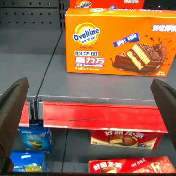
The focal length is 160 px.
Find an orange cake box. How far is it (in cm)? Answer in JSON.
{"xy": [126, 41], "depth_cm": 24.8}
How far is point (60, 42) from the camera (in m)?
0.392
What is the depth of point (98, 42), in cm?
25.2
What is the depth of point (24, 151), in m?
0.501
